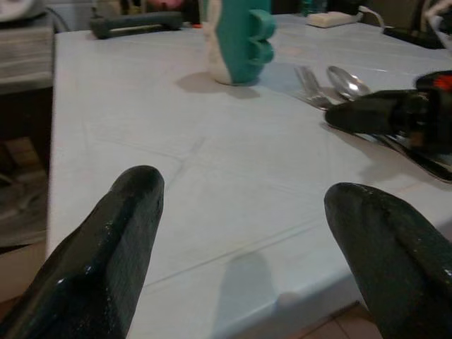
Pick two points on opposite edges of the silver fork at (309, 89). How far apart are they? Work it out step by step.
Physical size: about 2.8 cm
Endpoints: (297, 97), (318, 84)
Size in pixels = sqrt((318 - 297)^2 + (97 - 84)^2) = 25 px
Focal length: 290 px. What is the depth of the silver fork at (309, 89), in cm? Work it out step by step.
Depth = focal length * physical size / size in pixels = 290 * 2.8 / 25 = 32.5 cm
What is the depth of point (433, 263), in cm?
5.8
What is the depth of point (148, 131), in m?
0.257
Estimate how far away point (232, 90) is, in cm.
33.9
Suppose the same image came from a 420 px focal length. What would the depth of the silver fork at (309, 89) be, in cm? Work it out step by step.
Depth = focal length * physical size / size in pixels = 420 * 2.8 / 25 = 47.0 cm
